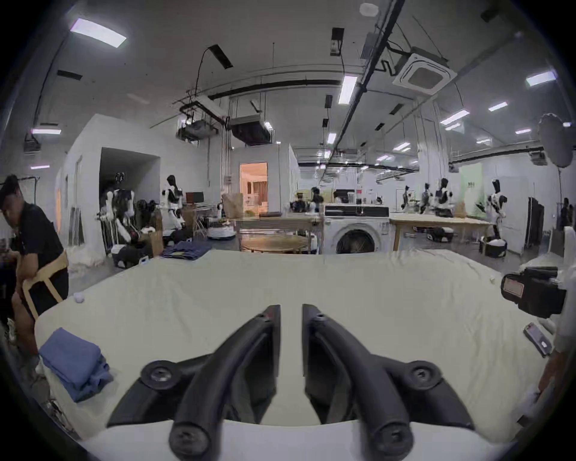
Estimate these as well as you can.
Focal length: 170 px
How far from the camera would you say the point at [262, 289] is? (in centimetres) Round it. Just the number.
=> 58
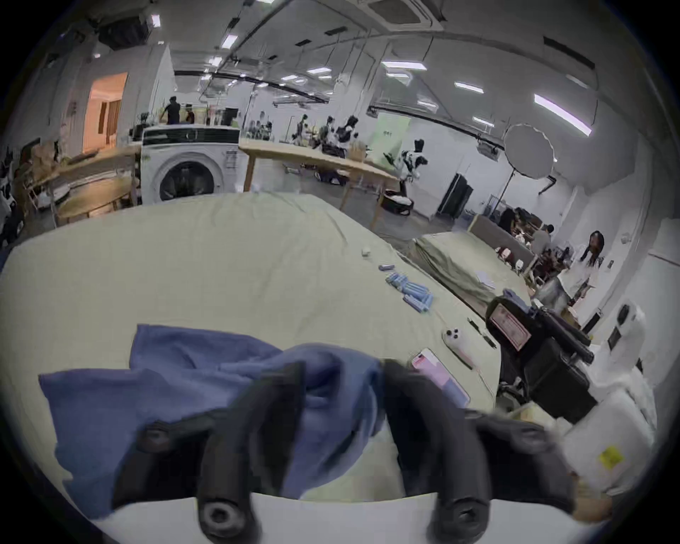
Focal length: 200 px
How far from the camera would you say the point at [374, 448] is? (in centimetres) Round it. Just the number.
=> 22
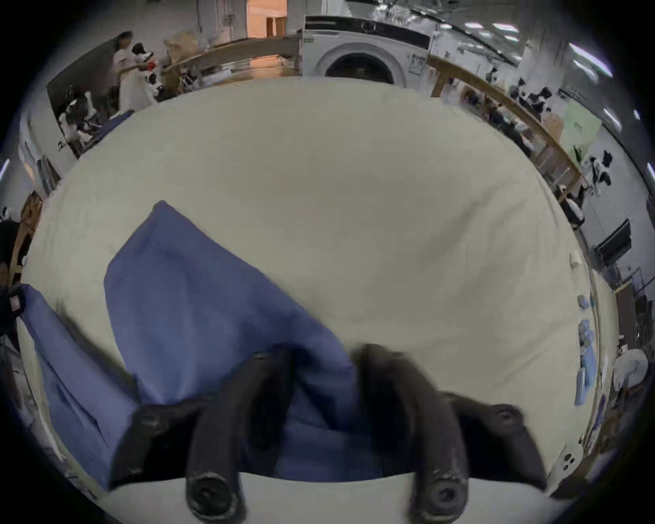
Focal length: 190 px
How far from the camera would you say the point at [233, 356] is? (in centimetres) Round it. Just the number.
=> 9
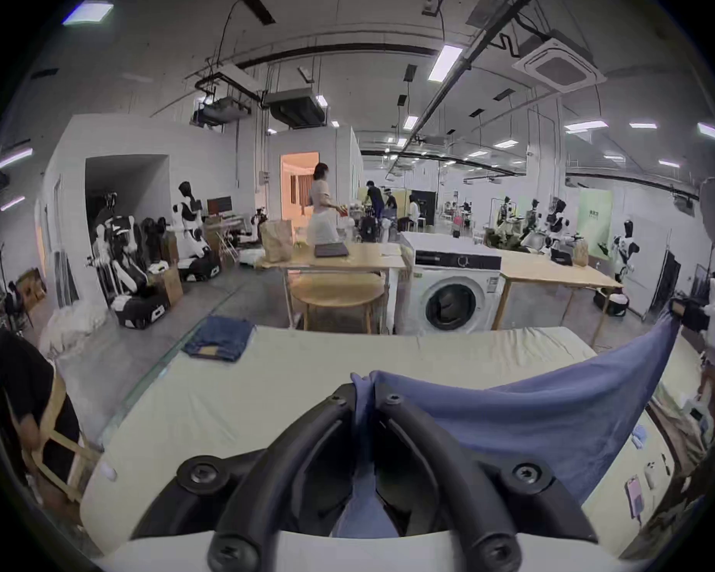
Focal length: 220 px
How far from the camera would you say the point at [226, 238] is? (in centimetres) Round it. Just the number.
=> 364
